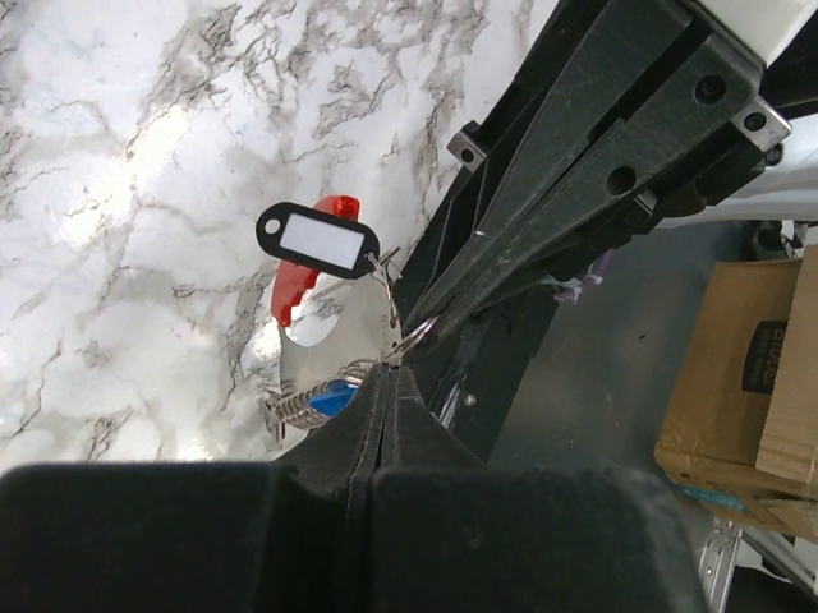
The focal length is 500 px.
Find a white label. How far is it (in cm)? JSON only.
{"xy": [311, 236], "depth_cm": 18.9}
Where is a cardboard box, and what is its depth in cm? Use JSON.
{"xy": [736, 443], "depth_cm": 49.2}
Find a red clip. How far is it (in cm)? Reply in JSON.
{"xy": [294, 277], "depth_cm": 25.6}
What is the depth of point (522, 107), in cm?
18.7
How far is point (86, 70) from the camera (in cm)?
29.3
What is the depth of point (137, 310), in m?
0.301
